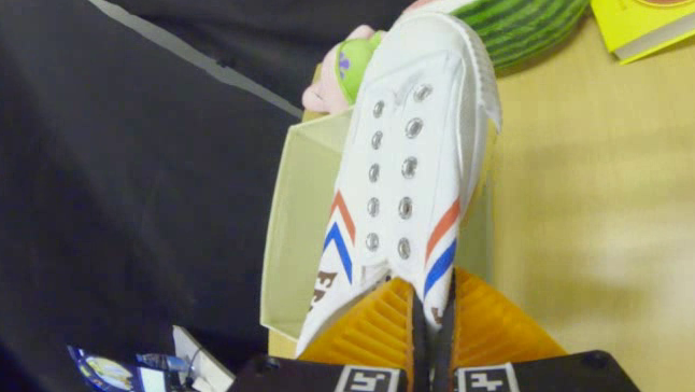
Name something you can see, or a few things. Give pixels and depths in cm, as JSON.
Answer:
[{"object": "pale translucent storage box", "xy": [299, 213], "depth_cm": 41.0}, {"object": "wooden table", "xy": [622, 213], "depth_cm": 26.3}, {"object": "small pink-and-green toy", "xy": [342, 68], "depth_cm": 49.2}, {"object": "watermelon-slice plush", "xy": [525, 3], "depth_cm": 27.9}, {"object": "white canvas shoe", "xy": [409, 170], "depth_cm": 13.0}]

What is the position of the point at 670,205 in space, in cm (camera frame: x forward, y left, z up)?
(22.4, -30.0, -3.1)

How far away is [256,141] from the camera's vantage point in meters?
1.038

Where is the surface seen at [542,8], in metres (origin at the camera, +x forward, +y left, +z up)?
(0.278, -0.206, 0.230)

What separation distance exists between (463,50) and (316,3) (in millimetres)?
664

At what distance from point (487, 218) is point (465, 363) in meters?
0.314

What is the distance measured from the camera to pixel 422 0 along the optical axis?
1.243ft

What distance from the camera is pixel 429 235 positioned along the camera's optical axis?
11.8 cm

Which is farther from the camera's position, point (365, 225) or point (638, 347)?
point (638, 347)

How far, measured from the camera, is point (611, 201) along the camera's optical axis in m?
0.275

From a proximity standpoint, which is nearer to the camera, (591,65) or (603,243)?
(603,243)

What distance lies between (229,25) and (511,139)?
748mm

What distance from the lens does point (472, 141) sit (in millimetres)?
117

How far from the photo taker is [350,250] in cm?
14.8

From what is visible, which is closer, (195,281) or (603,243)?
(603,243)

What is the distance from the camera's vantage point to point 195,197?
0.948 m

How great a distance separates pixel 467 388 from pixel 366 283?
77 mm

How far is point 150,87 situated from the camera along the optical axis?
0.807 meters
